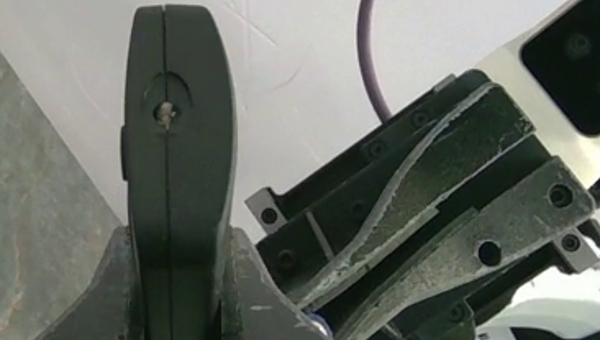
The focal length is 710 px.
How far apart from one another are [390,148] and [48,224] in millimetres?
488

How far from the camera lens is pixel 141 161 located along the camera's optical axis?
0.293 feet

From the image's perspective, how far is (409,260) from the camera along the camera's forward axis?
21.1cm

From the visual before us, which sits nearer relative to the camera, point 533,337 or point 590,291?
point 590,291

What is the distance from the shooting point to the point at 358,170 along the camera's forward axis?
10.18 inches

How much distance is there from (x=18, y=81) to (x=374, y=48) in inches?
15.17

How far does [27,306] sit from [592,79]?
46.7 centimetres

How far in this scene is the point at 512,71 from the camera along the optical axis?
0.860ft

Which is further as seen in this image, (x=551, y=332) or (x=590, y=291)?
(x=551, y=332)

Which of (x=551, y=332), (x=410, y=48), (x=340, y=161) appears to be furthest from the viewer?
(x=410, y=48)

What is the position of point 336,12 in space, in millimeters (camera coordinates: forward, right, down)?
(762, 37, -167)

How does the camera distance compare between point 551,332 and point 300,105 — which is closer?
point 551,332

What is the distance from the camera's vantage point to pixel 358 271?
0.204 m

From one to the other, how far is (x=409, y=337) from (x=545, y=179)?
0.068 meters

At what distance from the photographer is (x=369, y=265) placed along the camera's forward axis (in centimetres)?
20.6

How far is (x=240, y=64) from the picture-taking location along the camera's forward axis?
2.553ft

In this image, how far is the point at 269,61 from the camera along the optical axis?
0.778 meters

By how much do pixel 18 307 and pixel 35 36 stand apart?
34.1 centimetres

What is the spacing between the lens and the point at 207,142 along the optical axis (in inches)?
3.57

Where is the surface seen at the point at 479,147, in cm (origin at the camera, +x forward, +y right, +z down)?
(23.8, 5.6, -0.8)

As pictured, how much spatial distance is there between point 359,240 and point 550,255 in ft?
0.274

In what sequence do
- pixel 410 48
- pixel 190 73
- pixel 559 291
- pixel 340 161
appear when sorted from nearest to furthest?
1. pixel 190 73
2. pixel 340 161
3. pixel 559 291
4. pixel 410 48

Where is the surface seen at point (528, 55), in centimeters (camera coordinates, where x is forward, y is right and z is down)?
(26.3, 7.9, -4.1)
